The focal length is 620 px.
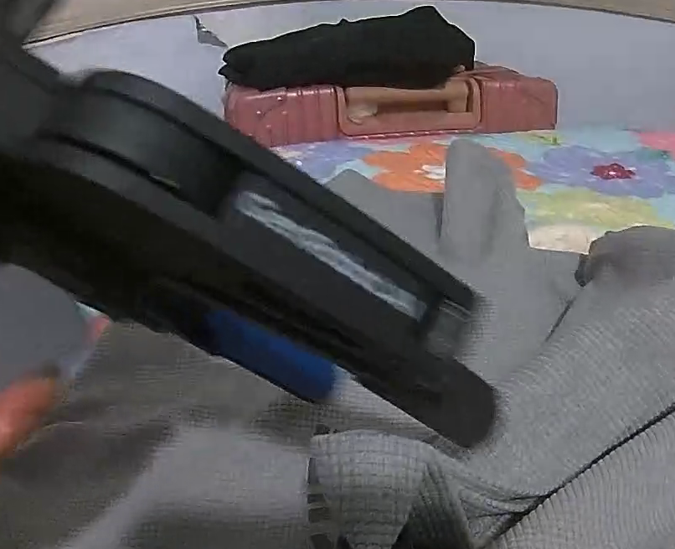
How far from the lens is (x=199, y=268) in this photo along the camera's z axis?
0.102 m

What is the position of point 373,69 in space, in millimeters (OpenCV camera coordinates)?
(42, -253, 738)

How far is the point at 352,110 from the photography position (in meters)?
0.740

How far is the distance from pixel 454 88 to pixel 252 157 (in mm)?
720

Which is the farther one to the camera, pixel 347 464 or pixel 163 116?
pixel 347 464

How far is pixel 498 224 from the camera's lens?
371mm

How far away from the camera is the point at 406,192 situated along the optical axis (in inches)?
19.51

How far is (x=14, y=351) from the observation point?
0.122 metres

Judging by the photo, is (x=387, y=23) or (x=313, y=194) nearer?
(x=313, y=194)

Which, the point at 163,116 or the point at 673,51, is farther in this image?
the point at 673,51

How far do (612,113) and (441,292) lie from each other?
1.182m

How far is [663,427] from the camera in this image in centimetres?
17.6

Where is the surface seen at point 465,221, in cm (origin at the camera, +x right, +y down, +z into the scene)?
(7.9, -3.4, 38.4)

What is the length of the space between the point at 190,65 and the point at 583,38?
2.284 ft

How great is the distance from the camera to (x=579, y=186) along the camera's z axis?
21.00 inches

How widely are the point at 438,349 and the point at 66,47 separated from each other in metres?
0.993

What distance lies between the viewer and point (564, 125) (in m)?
1.106

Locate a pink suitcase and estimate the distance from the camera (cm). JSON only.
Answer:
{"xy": [394, 104], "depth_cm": 75.2}
